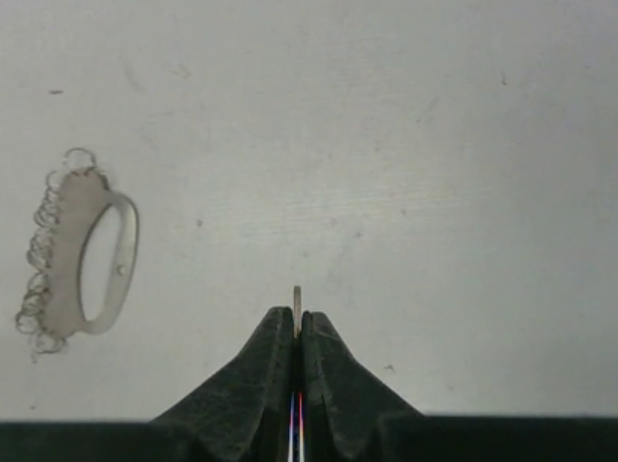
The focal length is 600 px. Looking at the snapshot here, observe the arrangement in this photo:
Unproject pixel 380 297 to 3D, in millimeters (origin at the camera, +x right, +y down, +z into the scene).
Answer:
(53, 50, 442)

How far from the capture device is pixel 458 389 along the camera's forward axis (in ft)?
1.391

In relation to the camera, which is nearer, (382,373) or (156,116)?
(382,373)

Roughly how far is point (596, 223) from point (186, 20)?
0.356 meters

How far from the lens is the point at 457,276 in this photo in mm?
428

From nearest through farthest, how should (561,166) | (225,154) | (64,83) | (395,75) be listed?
1. (561,166)
2. (395,75)
3. (225,154)
4. (64,83)

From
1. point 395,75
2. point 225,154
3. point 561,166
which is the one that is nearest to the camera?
point 561,166

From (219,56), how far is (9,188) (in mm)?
231

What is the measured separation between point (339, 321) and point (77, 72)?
31.7cm

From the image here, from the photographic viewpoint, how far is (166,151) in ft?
1.629

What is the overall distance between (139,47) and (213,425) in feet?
1.599

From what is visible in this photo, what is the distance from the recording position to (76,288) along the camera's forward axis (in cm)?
51.5

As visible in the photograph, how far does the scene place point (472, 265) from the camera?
425 millimetres

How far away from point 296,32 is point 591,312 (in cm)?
30.1

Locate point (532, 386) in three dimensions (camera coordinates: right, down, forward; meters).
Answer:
(0.156, 0.108, 0.410)

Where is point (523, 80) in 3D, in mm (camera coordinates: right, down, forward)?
(152, -106, 421)

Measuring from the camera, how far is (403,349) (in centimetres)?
43.6

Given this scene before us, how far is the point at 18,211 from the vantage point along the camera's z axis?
535 millimetres

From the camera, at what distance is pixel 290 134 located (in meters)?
0.467

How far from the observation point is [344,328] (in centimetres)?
44.9

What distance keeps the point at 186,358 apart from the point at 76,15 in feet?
1.041

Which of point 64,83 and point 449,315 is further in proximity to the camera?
point 64,83

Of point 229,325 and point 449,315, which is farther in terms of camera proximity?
point 229,325
